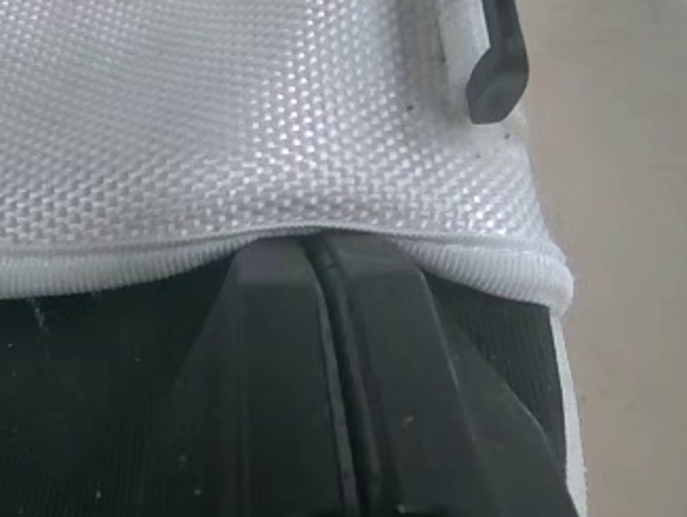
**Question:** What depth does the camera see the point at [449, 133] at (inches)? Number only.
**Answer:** 3.9

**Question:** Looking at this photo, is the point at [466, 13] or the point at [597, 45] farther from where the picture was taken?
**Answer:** point at [597, 45]

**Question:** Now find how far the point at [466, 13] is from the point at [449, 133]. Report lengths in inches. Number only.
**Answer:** 0.5

